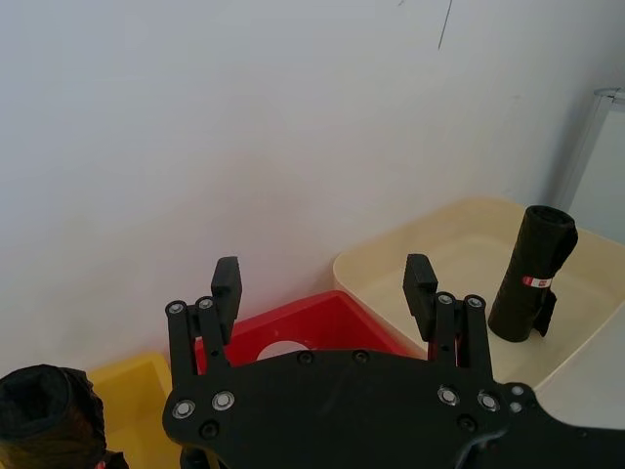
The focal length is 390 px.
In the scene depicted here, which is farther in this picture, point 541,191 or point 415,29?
point 541,191

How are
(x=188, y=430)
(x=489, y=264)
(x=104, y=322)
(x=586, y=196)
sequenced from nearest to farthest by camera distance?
(x=188, y=430)
(x=104, y=322)
(x=489, y=264)
(x=586, y=196)

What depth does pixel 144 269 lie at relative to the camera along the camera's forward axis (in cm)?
32.6

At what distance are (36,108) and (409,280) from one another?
0.242 m

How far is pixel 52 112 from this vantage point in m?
0.239

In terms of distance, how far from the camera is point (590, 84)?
2.352 feet

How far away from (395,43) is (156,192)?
0.896ft

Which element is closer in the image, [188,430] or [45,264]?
[188,430]

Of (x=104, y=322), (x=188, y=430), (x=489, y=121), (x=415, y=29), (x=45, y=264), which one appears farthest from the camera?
(x=489, y=121)

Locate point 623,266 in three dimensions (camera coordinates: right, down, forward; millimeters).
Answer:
(434, 43, 530)

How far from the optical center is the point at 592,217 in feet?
2.652

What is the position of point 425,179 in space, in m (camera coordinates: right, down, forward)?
(0.157, -0.078, 0.530)

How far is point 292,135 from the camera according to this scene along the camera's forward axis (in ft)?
1.184

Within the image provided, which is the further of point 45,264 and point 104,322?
point 104,322

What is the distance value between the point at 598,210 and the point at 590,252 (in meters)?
0.312

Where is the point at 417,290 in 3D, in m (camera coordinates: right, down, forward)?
(0.043, 0.022, 0.156)

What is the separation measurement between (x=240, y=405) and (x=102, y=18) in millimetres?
248

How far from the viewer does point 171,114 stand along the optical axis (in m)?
0.285

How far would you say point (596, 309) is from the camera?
539mm

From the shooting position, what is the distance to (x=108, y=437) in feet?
1.109

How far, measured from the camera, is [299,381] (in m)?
0.103

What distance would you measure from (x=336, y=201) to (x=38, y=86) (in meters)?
0.290

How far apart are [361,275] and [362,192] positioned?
128 mm
